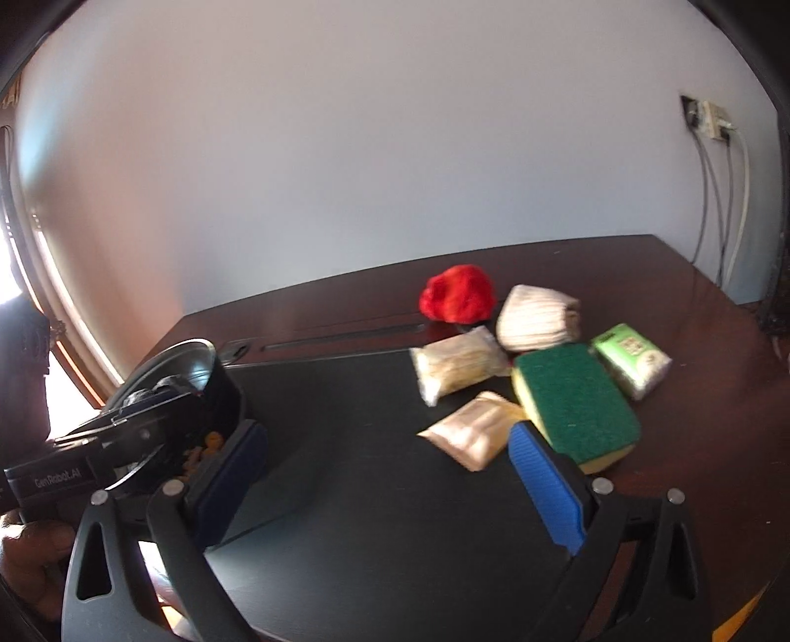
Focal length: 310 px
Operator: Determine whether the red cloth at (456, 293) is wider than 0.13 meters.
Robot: no
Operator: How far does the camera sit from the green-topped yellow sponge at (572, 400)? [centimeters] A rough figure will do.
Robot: Maybe 17 centimeters.
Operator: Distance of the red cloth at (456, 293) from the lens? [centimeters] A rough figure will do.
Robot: About 31 centimeters.
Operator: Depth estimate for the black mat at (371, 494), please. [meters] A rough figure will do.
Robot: That's 0.19 meters.
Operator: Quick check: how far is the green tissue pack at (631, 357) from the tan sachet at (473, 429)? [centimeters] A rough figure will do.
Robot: Estimated: 14 centimeters.
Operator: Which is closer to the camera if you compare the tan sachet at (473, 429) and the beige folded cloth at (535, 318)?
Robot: The tan sachet sits closer.
